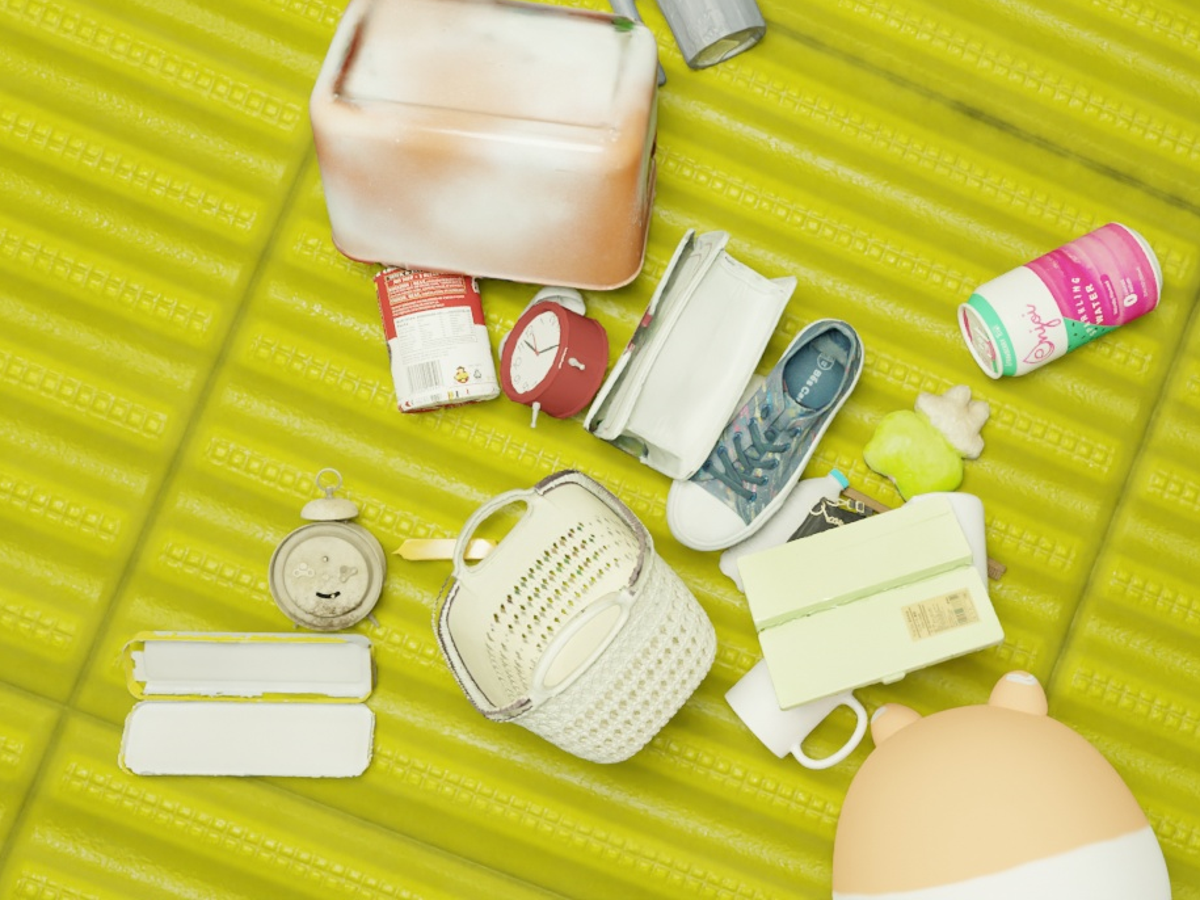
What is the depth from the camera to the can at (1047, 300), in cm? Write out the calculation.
Edge pixels: (967, 346), (1156, 256)
Real span across the line of sight: about 18.7 cm
Span in pixels = sqrt((1156 - 967)^2 + (346 - 256)^2) = 209 px
Focal length: about 1200 px
Depth = focal length * real span / span in pixels = 1200 * 18.7 / 209 = 107.4 cm
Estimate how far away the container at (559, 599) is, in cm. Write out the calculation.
Edge pixels: (479, 506), (649, 743)
Real span across the line of sight: about 23.2 cm
Span in pixels = sqrt((649 - 479)^2 + (743 - 506)^2) = 292 px
Depth = focal length * real span / span in pixels = 1200 * 23.2 / 292 = 95.3 cm
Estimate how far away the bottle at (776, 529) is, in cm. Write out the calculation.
Edge pixels: (725, 575), (840, 471)
Real span across the line of sight: about 13.8 cm
Span in pixels = sqrt((840 - 725)^2 + (575 - 471)^2) = 155 px
Depth = focal length * real span / span in pixels = 1200 * 13.8 / 155 = 106.8 cm
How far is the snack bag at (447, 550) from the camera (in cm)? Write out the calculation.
Edge pixels: (396, 550), (492, 549)
Real span across the line of sight: about 8.4 cm
Span in pixels = sqrt((492 - 396)^2 + (550 - 549)^2) = 96 px
Depth = focal length * real span / span in pixels = 1200 * 8.4 / 96 = 105.0 cm
